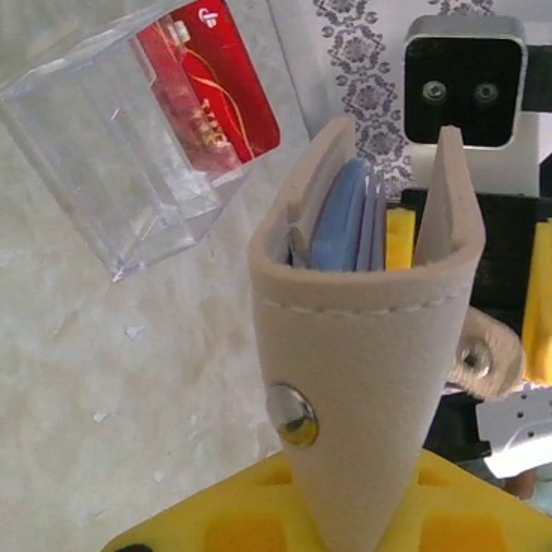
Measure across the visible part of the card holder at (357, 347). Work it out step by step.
Physical size ≈ 2.1 cm
Edges: (254, 310), (454, 361)
Apparent size = √((454 - 254)² + (361 - 310)²) = 206 px
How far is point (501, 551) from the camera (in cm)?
6.6
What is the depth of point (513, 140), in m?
0.219
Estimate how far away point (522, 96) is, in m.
0.209
